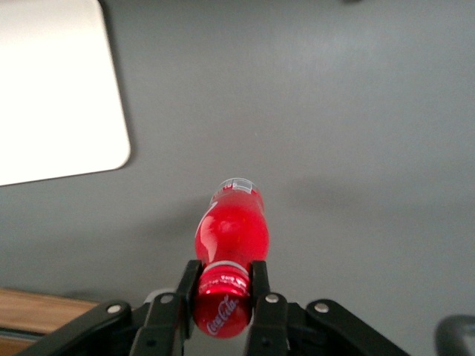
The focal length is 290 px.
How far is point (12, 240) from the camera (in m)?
0.48
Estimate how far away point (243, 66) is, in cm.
43.2
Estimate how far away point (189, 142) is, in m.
0.45
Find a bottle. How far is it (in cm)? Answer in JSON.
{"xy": [231, 239], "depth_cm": 16.1}
